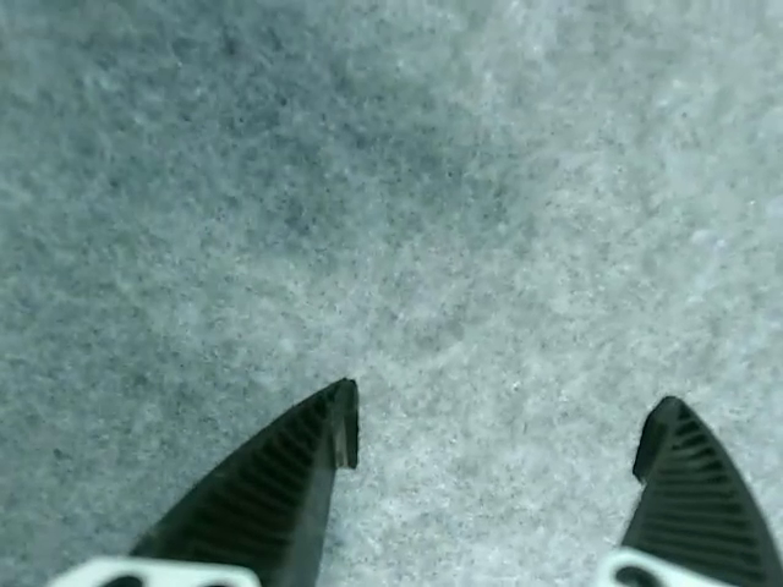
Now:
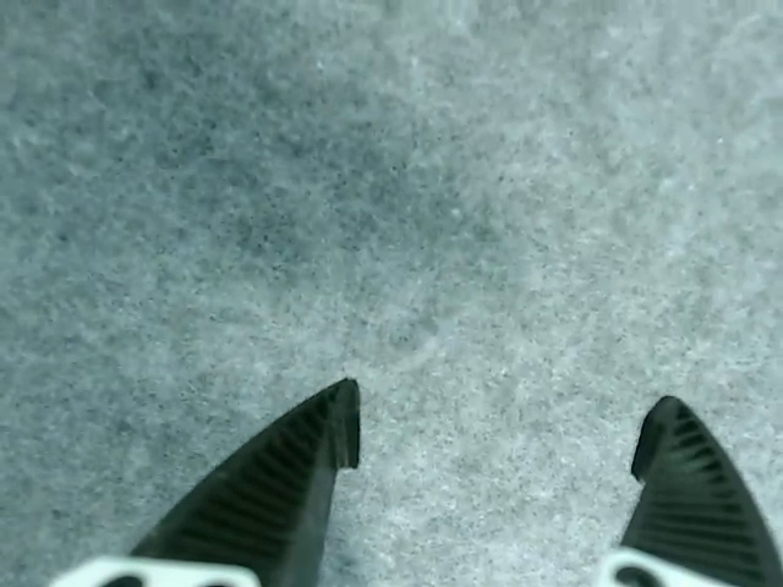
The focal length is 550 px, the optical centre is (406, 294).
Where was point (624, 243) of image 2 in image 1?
[650, 283]
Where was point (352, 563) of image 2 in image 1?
[342, 544]
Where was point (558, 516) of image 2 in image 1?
[542, 528]
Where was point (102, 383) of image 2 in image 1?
[127, 334]
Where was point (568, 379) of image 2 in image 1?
[574, 402]
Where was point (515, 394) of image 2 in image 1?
[523, 408]
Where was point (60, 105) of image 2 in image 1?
[136, 54]
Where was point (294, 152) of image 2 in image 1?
[356, 142]
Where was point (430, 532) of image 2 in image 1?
[419, 526]
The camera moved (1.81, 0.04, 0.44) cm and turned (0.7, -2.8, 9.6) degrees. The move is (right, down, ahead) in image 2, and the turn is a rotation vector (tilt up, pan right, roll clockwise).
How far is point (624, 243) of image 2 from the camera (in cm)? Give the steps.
In image 1: (650, 283)
Lens distortion: small
With the camera's turn undone = (650, 283) rotated by (-0.7, 2.8, -9.6) degrees = (678, 246)
Disparity in x = 678 - 624 = 54 px
Pixels from centre = 678 - 406 = 272 px
Depth = (focal length · move right - pixels from centre · move ahead) / disparity = (550 · 1.81 - 272 · 0.44) / 54 = (995.5 - 119.68) / 54 = 875.82 / 54 = 16.2 cm
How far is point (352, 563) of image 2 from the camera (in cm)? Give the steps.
In image 1: (342, 544)
Lens distortion: small
With the camera's turn undone = (342, 544) rotated by (-0.7, 2.8, -9.6) degrees = (412, 556)
Disparity in x = 412 - 352 = 60 px
Pixels from centre = 412 - 406 = 6 px
Depth = (focal length · move right - pixels from centre · move ahead) / disparity = (550 · 1.81 - 6 · 0.44) / 60 = (995.5 - 2.64) / 60 = 992.86 / 60 = 16.5 cm
